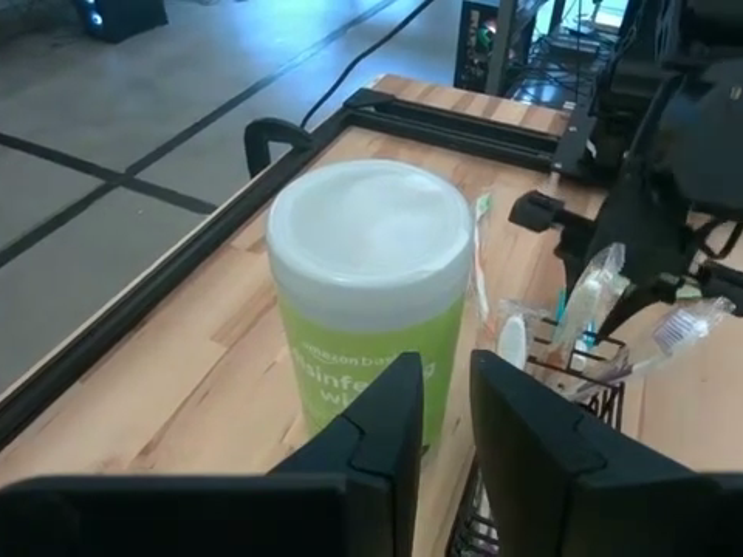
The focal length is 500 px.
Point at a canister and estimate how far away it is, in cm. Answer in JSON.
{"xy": [372, 294], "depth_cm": 22.3}
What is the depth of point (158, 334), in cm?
46.1
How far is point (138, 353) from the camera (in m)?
0.445
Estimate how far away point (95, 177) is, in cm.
216.3
